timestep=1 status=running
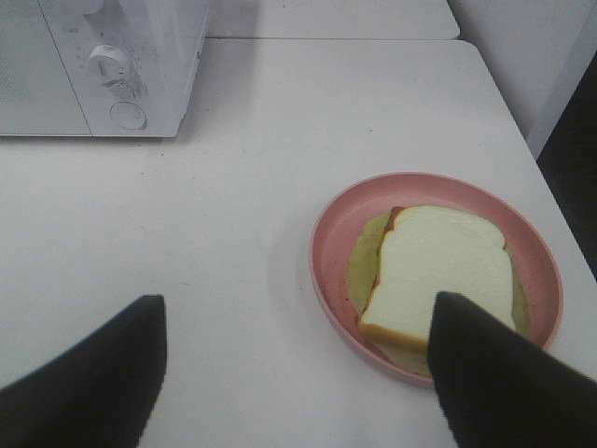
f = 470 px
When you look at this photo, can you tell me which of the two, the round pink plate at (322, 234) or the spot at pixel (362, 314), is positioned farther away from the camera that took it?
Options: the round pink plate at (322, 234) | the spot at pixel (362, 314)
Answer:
the round pink plate at (322, 234)
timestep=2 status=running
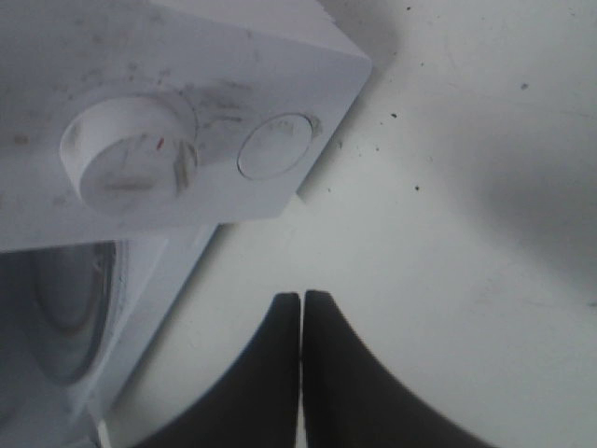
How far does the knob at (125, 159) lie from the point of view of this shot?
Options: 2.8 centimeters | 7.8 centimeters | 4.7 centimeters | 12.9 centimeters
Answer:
12.9 centimeters
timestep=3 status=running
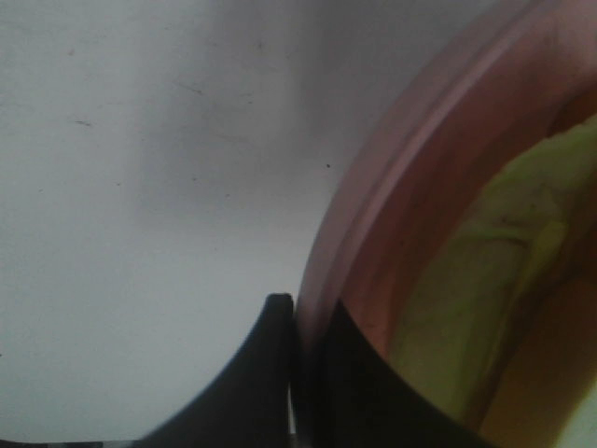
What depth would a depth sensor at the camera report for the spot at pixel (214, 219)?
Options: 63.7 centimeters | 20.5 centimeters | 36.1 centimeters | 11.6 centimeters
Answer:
20.5 centimeters
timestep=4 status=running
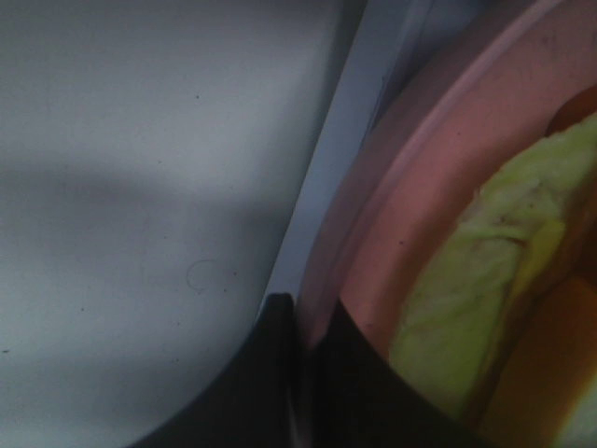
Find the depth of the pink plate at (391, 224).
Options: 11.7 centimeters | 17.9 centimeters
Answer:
11.7 centimeters
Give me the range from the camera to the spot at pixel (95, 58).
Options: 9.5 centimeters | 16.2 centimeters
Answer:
16.2 centimeters
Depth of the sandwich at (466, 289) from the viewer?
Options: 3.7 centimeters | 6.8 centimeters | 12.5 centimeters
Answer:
12.5 centimeters
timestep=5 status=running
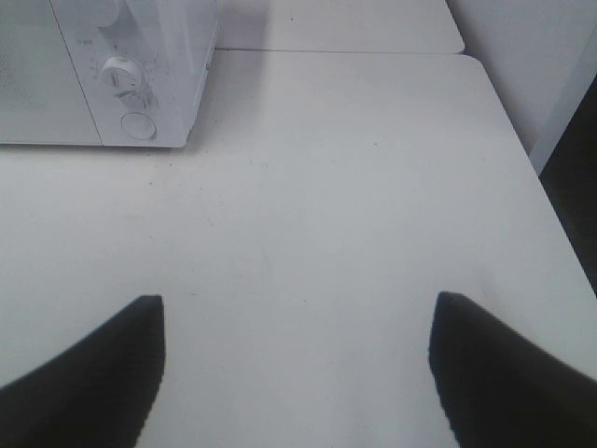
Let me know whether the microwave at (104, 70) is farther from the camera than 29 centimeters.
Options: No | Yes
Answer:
Yes
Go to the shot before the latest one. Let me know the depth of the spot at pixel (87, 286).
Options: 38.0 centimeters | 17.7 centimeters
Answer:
17.7 centimeters
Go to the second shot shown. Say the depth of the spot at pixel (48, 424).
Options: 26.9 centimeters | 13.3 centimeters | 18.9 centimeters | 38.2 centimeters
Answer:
38.2 centimeters
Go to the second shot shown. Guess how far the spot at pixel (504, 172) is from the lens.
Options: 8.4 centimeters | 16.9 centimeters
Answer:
16.9 centimeters
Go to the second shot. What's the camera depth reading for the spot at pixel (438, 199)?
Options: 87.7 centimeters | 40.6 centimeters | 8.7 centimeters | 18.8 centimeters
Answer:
18.8 centimeters
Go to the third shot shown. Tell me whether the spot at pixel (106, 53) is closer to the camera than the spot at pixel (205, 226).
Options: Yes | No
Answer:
Yes
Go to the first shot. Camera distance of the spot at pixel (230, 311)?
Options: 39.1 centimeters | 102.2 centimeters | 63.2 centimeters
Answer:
39.1 centimeters
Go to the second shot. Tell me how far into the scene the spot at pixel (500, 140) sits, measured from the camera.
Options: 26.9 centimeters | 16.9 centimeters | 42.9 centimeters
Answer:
16.9 centimeters
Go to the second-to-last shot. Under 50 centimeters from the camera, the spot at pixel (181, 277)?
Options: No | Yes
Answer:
Yes
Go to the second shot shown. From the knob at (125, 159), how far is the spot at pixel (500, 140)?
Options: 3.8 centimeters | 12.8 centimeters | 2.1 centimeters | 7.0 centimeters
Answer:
12.8 centimeters
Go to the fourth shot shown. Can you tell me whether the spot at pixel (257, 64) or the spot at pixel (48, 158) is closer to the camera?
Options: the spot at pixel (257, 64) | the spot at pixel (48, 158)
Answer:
the spot at pixel (48, 158)
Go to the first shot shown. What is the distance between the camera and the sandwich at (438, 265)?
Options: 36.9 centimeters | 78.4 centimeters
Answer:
36.9 centimeters
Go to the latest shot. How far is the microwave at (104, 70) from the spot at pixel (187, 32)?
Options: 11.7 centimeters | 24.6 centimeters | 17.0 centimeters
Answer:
11.7 centimeters
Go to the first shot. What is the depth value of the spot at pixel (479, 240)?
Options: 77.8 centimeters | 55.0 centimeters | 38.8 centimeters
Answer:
38.8 centimeters
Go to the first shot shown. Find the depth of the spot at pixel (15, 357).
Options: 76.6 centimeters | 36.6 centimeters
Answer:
36.6 centimeters
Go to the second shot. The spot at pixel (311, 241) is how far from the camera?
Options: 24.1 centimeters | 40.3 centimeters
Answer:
24.1 centimeters
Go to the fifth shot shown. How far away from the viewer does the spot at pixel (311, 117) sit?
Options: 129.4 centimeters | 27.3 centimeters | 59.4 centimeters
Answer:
59.4 centimeters
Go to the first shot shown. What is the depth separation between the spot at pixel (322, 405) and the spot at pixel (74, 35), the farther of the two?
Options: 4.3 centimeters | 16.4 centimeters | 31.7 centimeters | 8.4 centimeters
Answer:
8.4 centimeters
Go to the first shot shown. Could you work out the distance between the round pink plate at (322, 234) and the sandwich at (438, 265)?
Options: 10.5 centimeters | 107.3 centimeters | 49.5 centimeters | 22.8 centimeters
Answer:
10.5 centimeters
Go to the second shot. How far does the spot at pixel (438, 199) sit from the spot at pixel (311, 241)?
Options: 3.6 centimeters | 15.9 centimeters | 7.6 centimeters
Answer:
7.6 centimeters
